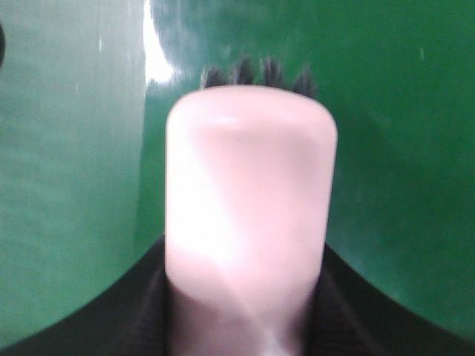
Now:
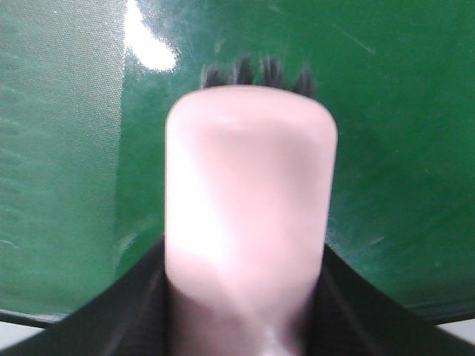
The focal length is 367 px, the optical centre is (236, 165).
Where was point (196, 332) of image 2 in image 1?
moved
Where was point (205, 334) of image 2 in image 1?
moved
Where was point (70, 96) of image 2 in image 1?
[91, 157]
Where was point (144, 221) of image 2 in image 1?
hidden
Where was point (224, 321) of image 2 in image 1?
moved
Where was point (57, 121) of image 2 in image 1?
[78, 180]
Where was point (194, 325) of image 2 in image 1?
moved
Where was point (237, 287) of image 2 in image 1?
moved
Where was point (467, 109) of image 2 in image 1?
out of view
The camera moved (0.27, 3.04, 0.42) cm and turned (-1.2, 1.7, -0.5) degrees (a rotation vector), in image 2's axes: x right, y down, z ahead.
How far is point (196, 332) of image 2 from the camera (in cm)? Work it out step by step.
Same point in image 1: it moved, so can't triangulate
Estimated depth ~ 9.4 cm
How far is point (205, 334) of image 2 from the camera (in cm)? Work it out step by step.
Same point in image 1: it moved, so can't triangulate
Estimated depth ~ 9.3 cm
